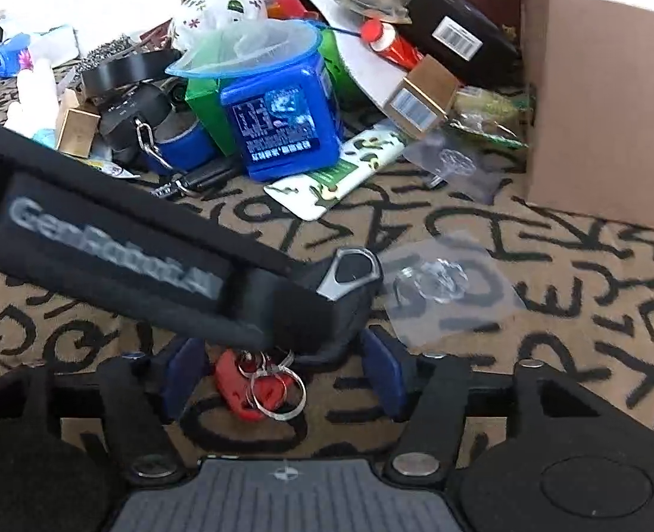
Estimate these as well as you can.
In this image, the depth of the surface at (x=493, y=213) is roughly 8.8 in.
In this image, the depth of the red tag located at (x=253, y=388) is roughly 5.9 in.
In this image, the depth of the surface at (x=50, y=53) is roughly 21.1 in.
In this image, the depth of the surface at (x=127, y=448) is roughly 2.4 in.
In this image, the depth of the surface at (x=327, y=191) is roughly 9.2 in.
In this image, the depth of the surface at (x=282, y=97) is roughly 8.5 in.
